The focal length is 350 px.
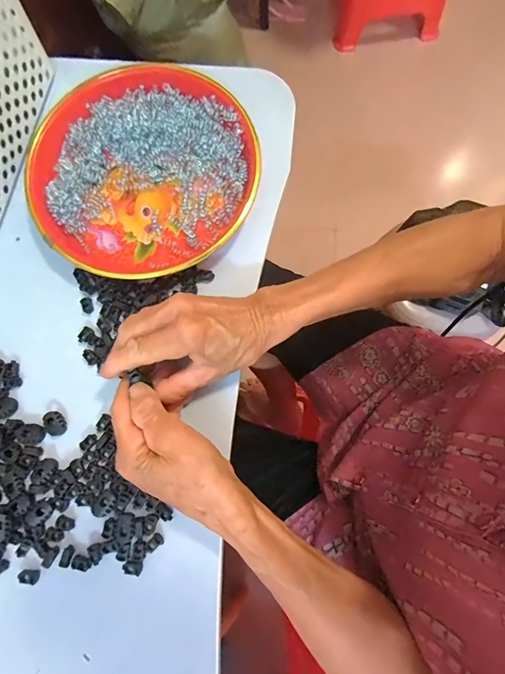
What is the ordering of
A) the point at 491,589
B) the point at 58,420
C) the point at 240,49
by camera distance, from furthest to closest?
the point at 240,49 > the point at 58,420 > the point at 491,589

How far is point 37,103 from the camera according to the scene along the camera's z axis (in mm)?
369

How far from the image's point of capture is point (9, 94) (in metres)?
0.333

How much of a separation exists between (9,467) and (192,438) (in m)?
0.181

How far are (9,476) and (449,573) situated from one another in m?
0.349

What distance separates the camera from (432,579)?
253mm

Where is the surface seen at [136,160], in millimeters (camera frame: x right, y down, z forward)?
(-116, -177, 353)

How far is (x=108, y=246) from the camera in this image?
34.7 centimetres

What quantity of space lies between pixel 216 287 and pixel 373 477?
0.799ft

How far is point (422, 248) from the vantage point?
297mm

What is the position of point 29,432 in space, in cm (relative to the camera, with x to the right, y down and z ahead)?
(-19.8, 8.5, 31.2)

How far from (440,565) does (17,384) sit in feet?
1.231

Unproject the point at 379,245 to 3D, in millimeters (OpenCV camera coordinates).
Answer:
(110, -79, 303)

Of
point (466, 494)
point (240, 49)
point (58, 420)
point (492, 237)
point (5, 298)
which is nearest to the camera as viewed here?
point (466, 494)

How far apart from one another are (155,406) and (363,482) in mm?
227

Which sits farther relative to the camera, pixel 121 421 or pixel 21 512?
pixel 21 512

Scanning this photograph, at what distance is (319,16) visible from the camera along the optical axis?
145.4 centimetres

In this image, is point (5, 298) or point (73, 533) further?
point (5, 298)

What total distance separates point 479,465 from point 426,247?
6.82 inches

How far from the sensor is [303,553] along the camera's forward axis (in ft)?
0.871

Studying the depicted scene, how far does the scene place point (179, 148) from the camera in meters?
0.351

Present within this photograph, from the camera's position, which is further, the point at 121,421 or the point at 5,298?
the point at 5,298

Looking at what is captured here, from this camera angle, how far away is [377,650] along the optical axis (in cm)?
25.1
